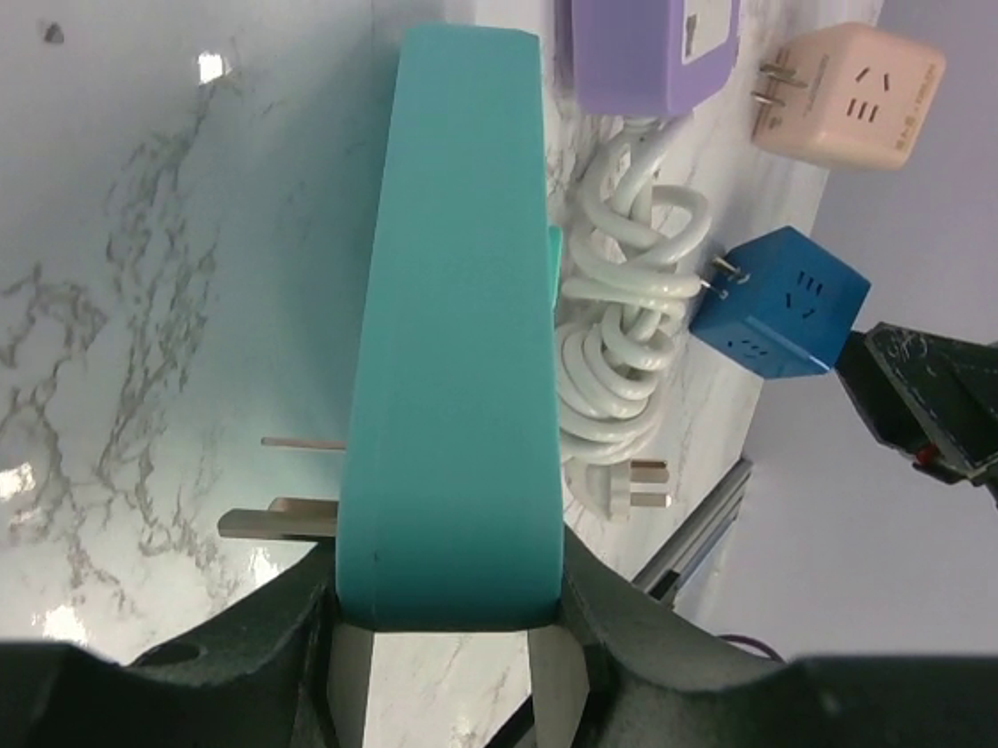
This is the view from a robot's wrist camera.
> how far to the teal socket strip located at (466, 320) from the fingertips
roughly 5.5 centimetres
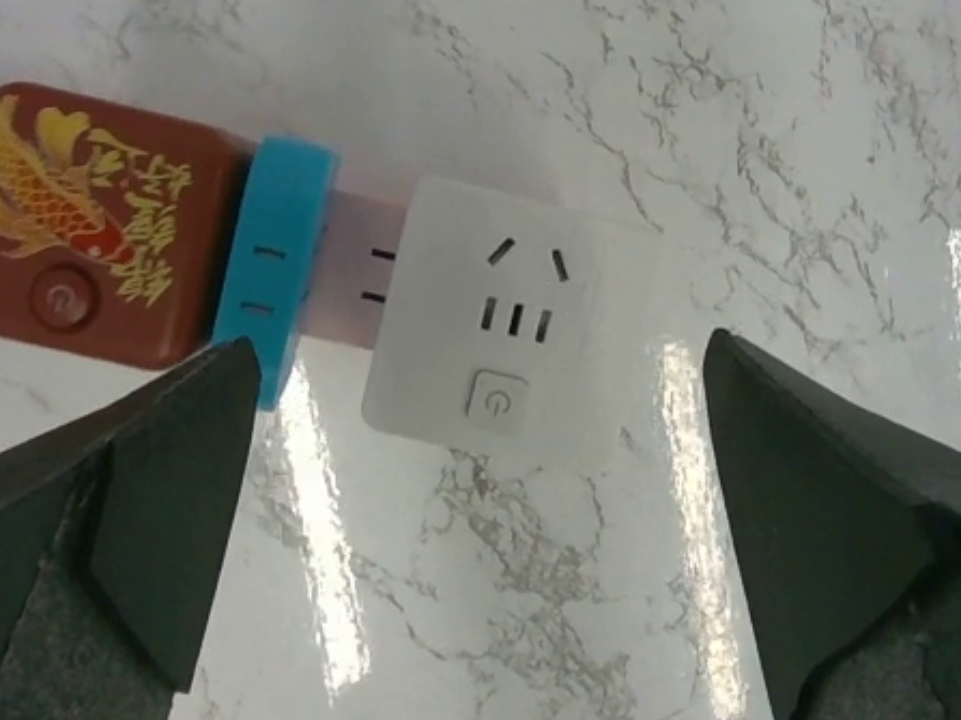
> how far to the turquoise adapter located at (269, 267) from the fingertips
roughly 6.1 centimetres
